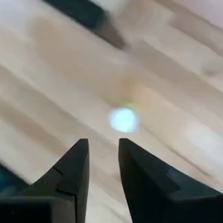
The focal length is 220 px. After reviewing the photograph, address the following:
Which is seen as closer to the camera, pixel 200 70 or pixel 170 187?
pixel 170 187

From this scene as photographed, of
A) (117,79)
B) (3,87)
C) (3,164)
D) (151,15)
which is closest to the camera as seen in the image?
(151,15)

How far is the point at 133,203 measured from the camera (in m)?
0.087

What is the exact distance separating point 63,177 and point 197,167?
0.281m

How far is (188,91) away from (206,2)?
0.334ft

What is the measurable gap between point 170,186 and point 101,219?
1.071ft

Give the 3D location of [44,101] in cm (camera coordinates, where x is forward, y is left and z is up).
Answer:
(32.1, 9.8, 1.5)

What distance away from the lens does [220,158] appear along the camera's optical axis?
303mm

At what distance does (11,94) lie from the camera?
1.071 feet

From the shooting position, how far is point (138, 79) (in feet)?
0.960

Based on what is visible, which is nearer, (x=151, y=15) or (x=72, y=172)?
(x=72, y=172)

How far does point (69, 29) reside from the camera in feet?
0.957

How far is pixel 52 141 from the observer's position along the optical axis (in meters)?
0.333

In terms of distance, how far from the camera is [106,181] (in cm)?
33.6

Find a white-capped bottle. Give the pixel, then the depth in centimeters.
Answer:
[124, 119], 24.6 centimeters

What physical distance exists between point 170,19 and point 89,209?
0.971ft

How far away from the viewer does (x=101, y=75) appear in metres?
0.299

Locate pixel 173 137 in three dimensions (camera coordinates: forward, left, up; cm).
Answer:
(30.5, -8.0, -3.4)
